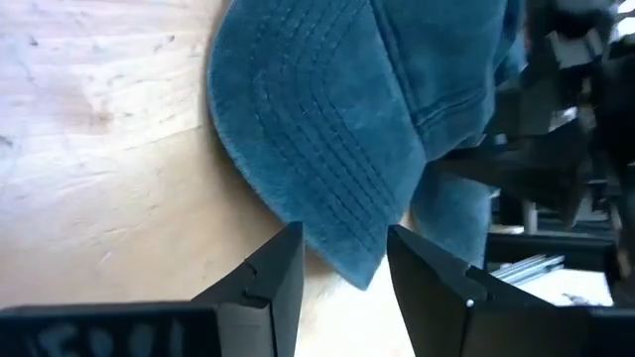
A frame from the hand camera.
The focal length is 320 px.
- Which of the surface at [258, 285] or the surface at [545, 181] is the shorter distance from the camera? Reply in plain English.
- Depth-wise, of the surface at [258, 285] and the surface at [545, 181], the nearer is the surface at [258, 285].
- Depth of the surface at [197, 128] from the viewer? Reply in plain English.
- The camera is separated from the surface at [197, 128] by 3.6 inches.
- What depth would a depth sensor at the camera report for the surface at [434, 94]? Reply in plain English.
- The surface at [434, 94] has a depth from the camera of 6.1 inches.
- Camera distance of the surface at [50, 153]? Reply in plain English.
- The depth of the surface at [50, 153] is 2.5 inches.
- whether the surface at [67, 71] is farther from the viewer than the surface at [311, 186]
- No
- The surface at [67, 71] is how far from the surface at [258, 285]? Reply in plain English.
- The surface at [67, 71] lies at a distance from the surface at [258, 285] of about 2.3 inches.
